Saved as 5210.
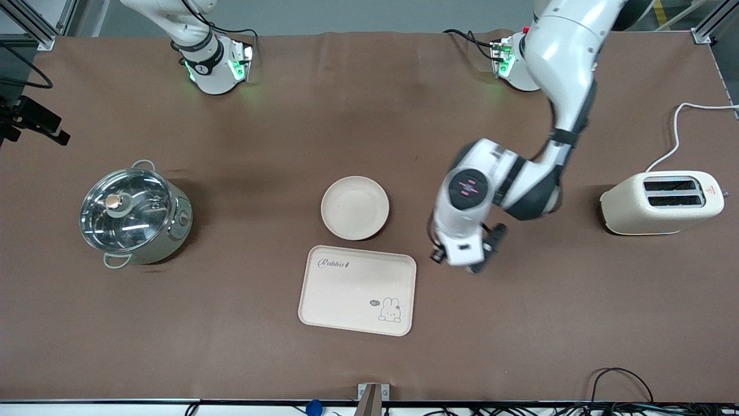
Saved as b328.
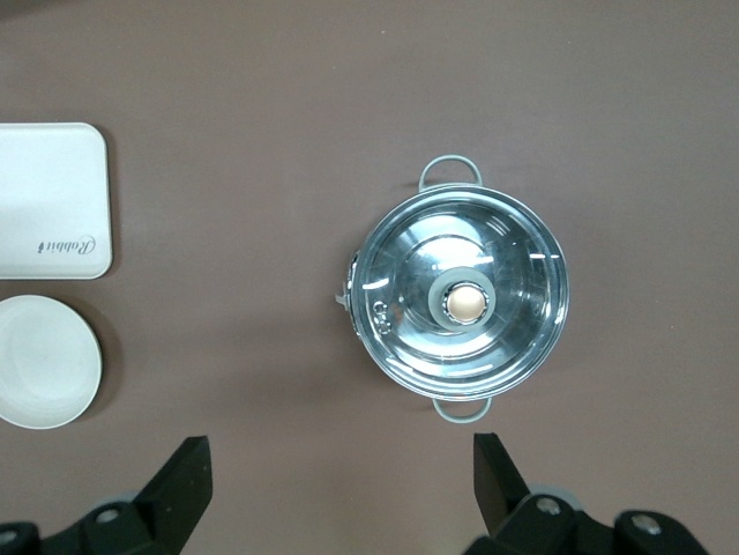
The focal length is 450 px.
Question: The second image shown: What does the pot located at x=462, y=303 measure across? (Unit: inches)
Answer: 9.6 inches

